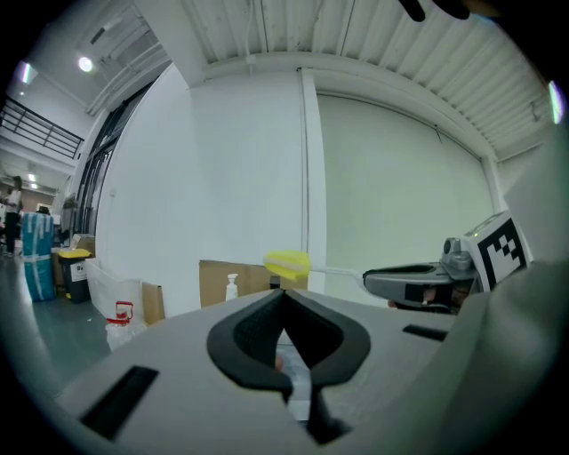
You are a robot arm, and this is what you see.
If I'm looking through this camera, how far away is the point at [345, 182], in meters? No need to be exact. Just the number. 0.91
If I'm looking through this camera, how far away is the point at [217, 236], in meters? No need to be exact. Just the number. 0.71
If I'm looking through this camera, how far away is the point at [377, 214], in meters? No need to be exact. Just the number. 0.89
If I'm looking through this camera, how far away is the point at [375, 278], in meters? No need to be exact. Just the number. 0.15
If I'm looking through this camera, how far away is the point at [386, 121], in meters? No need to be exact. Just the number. 0.97
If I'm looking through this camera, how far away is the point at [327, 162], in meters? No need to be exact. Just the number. 0.93
